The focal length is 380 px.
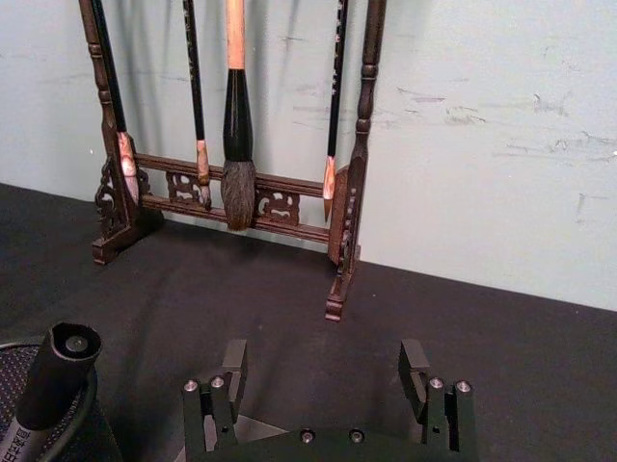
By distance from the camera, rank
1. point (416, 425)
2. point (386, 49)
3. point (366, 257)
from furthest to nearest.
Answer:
point (366, 257), point (386, 49), point (416, 425)

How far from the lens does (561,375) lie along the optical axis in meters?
0.290

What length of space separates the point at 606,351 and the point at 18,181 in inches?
29.38

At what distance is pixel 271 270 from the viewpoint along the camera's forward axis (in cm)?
40.2

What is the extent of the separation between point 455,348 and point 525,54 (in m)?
0.238

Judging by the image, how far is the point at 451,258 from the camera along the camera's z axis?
38.5 cm

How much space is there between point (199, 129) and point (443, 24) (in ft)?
0.717

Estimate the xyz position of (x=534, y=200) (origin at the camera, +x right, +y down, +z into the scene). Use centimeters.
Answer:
(20.2, -2.7, 33.4)

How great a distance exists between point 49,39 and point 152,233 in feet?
0.820

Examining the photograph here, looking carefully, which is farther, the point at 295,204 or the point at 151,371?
the point at 295,204

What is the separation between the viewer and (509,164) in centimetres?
32.7

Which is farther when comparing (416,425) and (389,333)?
(389,333)

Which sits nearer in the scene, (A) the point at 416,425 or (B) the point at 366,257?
(A) the point at 416,425

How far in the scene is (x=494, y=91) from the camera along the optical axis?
30.6 cm

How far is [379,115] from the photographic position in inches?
13.53

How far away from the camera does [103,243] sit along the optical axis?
39.4 cm

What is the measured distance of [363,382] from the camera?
281mm

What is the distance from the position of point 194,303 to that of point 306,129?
0.654 ft

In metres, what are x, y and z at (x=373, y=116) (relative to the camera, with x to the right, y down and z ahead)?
(0.061, -0.105, 0.346)

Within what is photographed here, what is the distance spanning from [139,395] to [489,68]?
1.188 ft

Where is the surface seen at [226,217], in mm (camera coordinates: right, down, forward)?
(-75, -13, 353)

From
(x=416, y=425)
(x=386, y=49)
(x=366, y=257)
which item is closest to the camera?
(x=416, y=425)

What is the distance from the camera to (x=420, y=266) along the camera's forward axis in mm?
401
